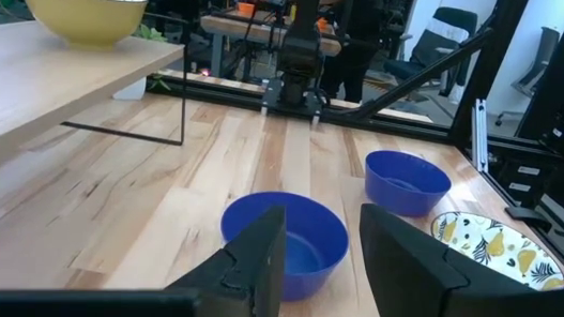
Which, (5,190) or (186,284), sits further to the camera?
(5,190)

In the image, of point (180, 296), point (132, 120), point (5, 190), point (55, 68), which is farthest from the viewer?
point (132, 120)

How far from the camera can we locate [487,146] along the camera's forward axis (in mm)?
747

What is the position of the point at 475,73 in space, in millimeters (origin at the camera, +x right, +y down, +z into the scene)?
(392, -172, 684)

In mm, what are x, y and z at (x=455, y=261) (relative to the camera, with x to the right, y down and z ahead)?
(35, 21, 67)

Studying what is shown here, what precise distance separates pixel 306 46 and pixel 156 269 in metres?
0.480

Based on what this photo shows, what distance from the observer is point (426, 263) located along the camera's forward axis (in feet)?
0.217

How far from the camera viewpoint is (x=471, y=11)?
3.443 m

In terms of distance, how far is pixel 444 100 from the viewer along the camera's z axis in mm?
3415

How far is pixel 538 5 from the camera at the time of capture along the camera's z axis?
10.536 feet

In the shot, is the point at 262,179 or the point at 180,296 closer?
the point at 180,296

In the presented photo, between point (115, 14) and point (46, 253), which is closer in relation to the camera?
point (46, 253)

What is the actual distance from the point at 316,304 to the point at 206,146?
33.3 centimetres

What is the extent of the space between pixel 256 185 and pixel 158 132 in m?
0.216

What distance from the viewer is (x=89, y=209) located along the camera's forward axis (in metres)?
0.384

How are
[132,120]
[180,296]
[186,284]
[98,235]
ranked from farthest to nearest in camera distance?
[132,120], [98,235], [186,284], [180,296]

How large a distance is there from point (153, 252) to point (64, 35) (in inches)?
9.39

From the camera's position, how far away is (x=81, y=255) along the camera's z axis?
1.067 ft

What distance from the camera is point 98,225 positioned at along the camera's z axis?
1.193ft

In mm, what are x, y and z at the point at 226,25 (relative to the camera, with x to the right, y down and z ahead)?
(-338, -815, 2137)

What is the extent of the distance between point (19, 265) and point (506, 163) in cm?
86.7

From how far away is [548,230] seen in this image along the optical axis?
1.603ft

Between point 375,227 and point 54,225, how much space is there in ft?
1.211
